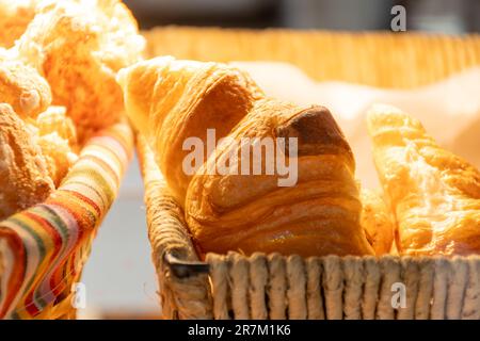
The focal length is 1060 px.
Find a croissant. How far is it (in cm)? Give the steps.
Position in the image: (237, 192)
Endpoints: (122, 70), (371, 254)
Size in pixels = √((371 − 122)² + (254 − 70)²) = 310 px
Actual size ≈ 12.5 cm
Distance from the camera = focal length × actual size ÷ size in pixels = 1060 × 12.5 ÷ 310 = 42.7 cm
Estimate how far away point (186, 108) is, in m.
0.465
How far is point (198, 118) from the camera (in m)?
0.457
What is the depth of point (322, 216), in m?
0.424
